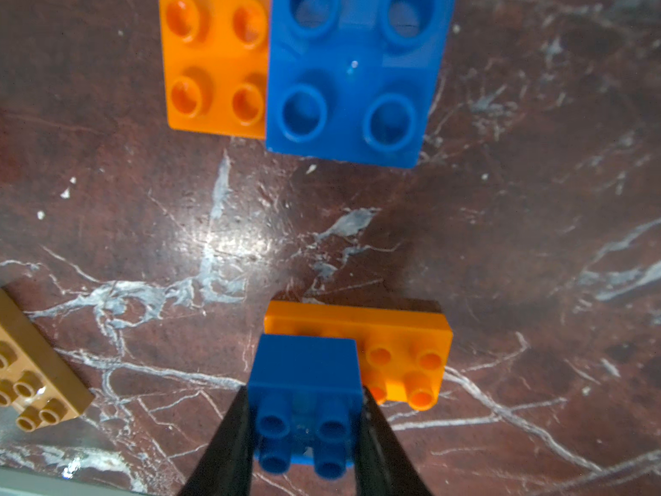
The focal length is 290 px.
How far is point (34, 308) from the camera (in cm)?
12.5
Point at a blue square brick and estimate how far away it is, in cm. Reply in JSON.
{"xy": [304, 379], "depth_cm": 8.1}
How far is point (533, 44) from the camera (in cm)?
7.3
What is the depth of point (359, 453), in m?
0.082
